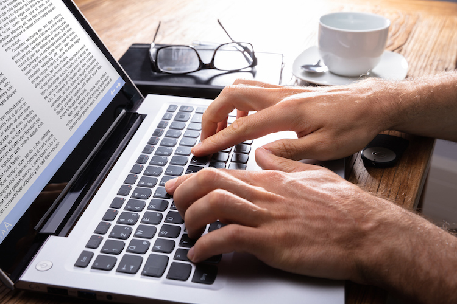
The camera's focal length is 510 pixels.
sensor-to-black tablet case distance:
678 millimeters
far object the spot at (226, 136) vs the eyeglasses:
the eyeglasses
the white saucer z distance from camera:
685 millimeters
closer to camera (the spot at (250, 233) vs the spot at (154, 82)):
the spot at (250, 233)
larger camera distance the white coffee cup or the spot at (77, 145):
the white coffee cup
